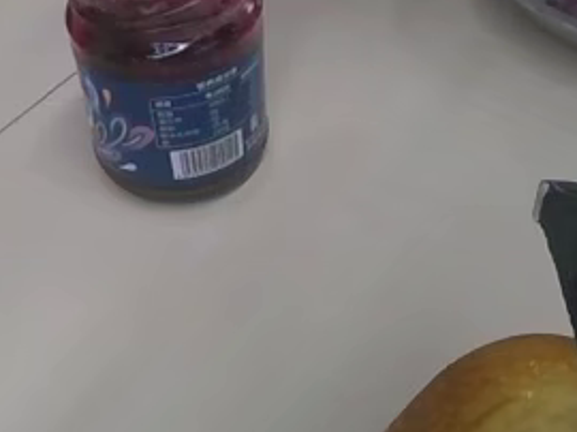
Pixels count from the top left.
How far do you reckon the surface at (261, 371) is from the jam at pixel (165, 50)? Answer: Best guess: 4 inches.
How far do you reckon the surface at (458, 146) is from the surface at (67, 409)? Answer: Best guess: 6 inches.
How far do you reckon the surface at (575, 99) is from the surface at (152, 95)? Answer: Best guess: 6 inches.
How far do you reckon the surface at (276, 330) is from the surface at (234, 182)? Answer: Best guess: 2 inches.
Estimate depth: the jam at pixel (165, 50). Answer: Roughly 9 inches.
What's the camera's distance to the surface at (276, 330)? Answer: It's roughly 10 inches from the lens.
